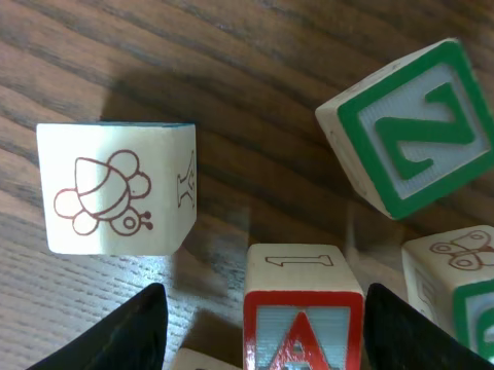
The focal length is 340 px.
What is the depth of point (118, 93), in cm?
9.9
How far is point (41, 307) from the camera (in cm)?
11.3
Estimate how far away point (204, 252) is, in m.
0.110
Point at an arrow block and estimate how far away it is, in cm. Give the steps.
Position in the image: (303, 289)
Edge pixels: (244, 307), (362, 307)
Apparent span = 362 - 244 = 118 px
Physical span ≈ 2.8 cm
Depth = focal length · physical span / apparent span = 340 · 2.8 / 118 = 8.1 cm
